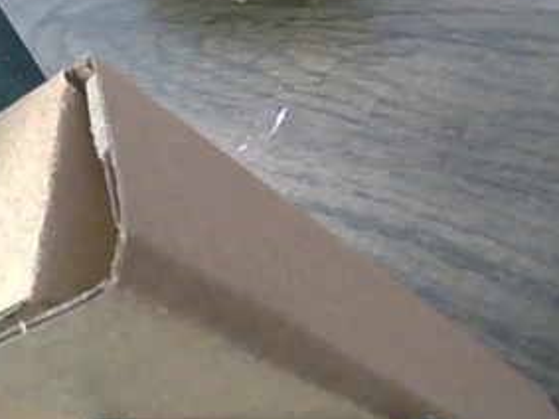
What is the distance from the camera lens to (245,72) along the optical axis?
0.32 metres

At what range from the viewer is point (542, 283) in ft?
0.61

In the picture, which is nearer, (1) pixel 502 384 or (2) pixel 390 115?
(1) pixel 502 384

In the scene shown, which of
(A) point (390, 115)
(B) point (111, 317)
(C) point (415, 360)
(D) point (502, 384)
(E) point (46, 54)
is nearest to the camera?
(B) point (111, 317)

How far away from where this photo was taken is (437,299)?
0.668 ft

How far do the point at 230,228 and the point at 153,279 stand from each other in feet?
0.06

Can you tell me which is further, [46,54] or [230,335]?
[46,54]

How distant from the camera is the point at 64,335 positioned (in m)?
0.08

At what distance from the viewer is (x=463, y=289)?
0.655 ft

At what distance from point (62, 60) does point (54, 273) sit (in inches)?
15.94

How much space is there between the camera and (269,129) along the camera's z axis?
0.944 ft

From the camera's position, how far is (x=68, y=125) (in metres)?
0.08

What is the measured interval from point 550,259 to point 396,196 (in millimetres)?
55

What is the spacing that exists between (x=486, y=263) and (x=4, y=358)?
0.14 m

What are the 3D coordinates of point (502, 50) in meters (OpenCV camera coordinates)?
(0.067, -0.048, 0.231)

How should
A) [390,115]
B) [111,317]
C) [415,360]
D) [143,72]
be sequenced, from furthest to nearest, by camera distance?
[143,72]
[390,115]
[415,360]
[111,317]

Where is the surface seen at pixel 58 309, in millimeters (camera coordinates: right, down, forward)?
(-21, 10, 74)

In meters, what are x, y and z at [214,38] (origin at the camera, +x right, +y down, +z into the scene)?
(-0.030, -0.078, 0.348)

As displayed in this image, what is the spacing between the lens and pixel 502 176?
0.21m

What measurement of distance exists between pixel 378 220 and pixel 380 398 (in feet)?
0.44

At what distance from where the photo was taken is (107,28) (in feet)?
1.42

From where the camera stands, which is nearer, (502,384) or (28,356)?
(28,356)

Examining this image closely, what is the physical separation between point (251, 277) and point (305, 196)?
173 mm
